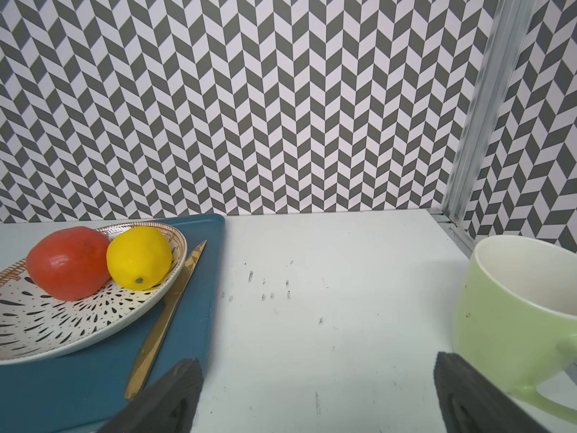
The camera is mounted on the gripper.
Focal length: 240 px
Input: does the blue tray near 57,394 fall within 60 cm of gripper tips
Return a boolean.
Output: true
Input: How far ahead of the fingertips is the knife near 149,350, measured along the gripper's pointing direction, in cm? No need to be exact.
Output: 9 cm
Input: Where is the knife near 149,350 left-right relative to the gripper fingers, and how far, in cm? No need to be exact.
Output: left 14 cm
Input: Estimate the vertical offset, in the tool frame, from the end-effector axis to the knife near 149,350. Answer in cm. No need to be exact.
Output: down 12 cm
